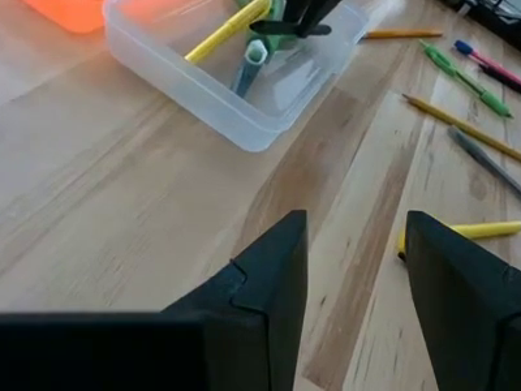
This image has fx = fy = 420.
lateral correction for the yellow marker @ (x=487, y=230):
right
forward distance from the fingertips along the gripper's axis to the yellow marker @ (x=487, y=230):
19 cm
